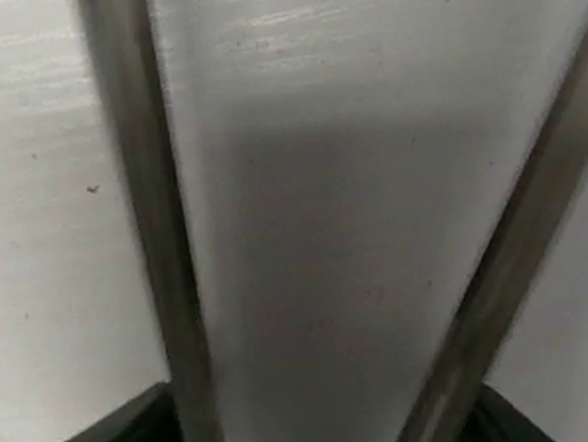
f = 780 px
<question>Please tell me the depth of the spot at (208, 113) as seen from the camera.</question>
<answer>118 millimetres</answer>
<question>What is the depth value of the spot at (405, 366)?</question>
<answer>140 millimetres</answer>
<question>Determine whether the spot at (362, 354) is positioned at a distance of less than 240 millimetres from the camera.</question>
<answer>Yep</answer>
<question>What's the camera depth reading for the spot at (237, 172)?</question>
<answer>123 millimetres</answer>
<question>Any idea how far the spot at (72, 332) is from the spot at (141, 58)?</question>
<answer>54 millimetres</answer>
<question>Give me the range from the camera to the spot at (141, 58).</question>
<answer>114 millimetres</answer>
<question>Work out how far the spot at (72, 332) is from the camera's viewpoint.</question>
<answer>141 millimetres</answer>
